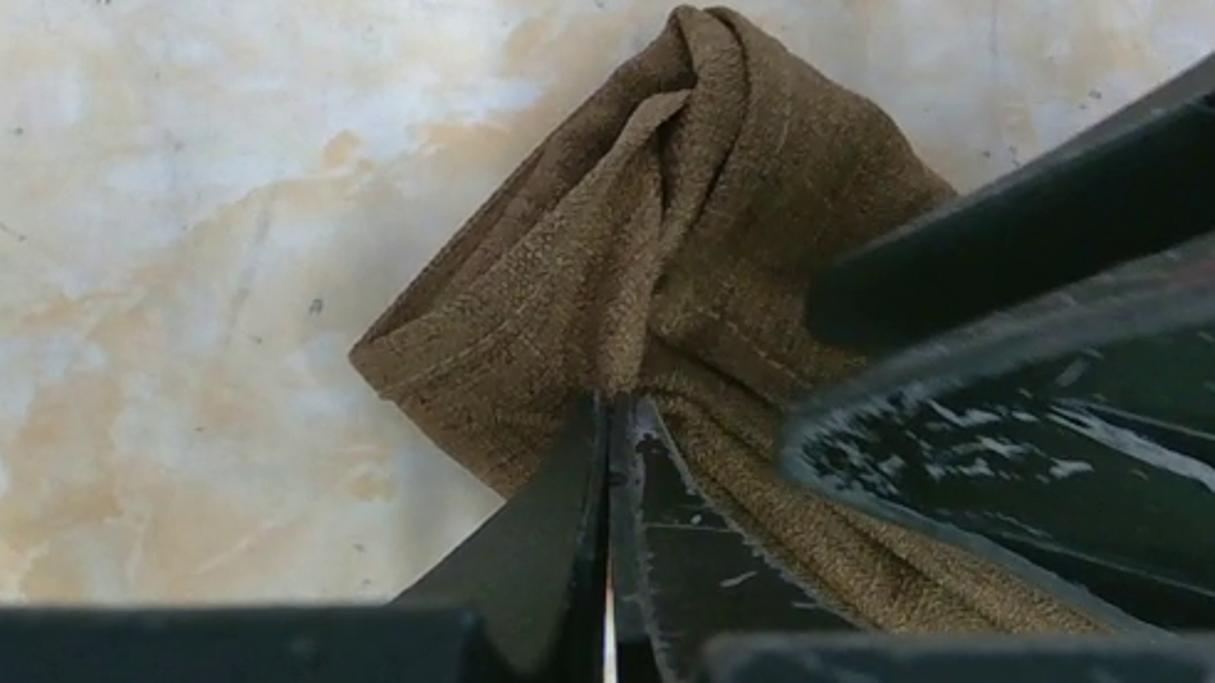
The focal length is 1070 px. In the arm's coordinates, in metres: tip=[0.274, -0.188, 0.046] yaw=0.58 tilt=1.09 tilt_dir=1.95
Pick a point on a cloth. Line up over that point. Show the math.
Cloth: at (614, 285)
Where the gripper would land: (544, 436)
Offset right in the picture ≈ 0.003 m
Offset up in the picture ≈ 0.022 m
Picture right, in the arm's axes = (cos(yaw), sin(yaw)) = (cos(0.58), sin(0.58)) = (0.836, 0.548)
Picture up, in the arm's axes = (-sin(yaw), cos(yaw)) = (-0.548, 0.836)
Move = offset right × picture right + offset up × picture up = 0.003 × (0.836, 0.548) + 0.022 × (-0.548, 0.836) = (-0.010, 0.020) m
New position = tip + move = (0.274, -0.188) + (-0.010, 0.020) = (0.264, -0.168) m
Distance to move = √((-0.010)² + 0.020²) = 0.022 m
Lined up already (within 0.02 m)? 0.022 ≥ 0.02, so no
